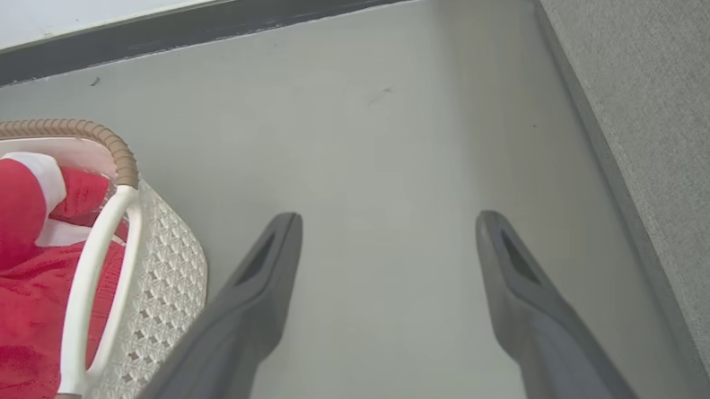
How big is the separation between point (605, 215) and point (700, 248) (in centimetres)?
18.0

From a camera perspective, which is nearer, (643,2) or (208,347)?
(208,347)

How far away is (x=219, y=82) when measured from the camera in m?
0.547

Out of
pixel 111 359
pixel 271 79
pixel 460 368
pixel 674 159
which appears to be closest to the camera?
pixel 674 159

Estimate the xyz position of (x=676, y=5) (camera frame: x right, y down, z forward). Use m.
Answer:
(0.142, -0.087, 0.182)

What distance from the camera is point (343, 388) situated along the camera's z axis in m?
0.349

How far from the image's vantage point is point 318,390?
35.3 centimetres

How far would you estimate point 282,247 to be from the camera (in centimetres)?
9.9

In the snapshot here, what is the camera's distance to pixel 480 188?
1.320 feet

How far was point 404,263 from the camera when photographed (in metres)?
0.386

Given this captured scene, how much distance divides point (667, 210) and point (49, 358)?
360 millimetres

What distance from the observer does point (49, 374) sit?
0.912 ft

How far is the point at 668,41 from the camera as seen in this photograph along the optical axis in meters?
0.191

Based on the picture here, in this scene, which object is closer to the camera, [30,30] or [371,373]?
[371,373]

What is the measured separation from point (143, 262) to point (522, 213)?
0.975 feet

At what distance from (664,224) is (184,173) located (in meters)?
0.440

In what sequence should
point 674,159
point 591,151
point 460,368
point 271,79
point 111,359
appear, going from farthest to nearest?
point 271,79, point 591,151, point 460,368, point 111,359, point 674,159

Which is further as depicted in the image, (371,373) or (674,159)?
(371,373)

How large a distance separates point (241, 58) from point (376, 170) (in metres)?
0.243

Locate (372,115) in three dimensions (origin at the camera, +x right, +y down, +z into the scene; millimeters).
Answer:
(18, -90, 472)

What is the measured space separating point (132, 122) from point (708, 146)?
1.830 feet

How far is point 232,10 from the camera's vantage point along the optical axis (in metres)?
0.549

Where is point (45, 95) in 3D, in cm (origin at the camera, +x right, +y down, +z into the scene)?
(-39.6, -13.4, 60.8)
